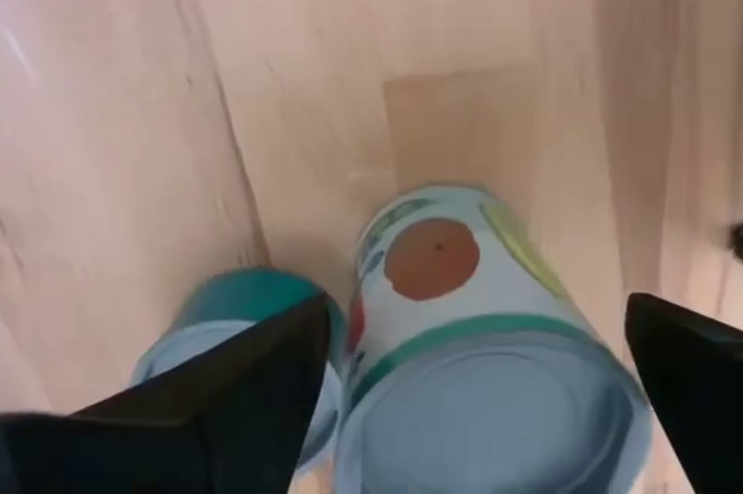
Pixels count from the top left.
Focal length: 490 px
Suppose you drive the end effector forward by 2 centimeters. Would you still come up short of the low teal tuna can at (246, 297)? Return a boolean. Answer: true
Looking at the image, how far left or right of the fingertips is the low teal tuna can at (246, 297) in cm? Answer in a sentence. Answer: In the left-right direction, the low teal tuna can at (246, 297) is displaced from the claw by 7.0 centimeters left.
